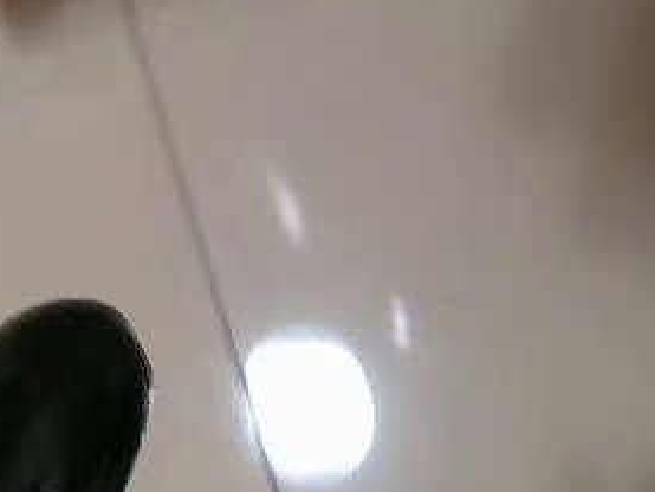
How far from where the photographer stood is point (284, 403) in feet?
2.431

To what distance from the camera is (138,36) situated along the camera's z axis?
87.3 centimetres

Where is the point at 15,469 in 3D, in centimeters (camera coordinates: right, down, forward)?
(-2.2, 1.6, 7.0)

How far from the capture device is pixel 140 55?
2.846 feet

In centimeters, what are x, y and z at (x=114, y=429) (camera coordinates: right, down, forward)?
(-1.9, 1.6, 8.6)

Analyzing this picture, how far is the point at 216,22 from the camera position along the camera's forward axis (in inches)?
34.18

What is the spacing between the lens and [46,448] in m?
0.075

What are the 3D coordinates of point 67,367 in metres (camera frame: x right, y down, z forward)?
(-0.022, 0.010, 0.083)

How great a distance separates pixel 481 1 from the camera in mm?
855

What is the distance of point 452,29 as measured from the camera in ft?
2.796

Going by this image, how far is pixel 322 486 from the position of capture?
719mm

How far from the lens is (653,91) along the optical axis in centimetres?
83.2
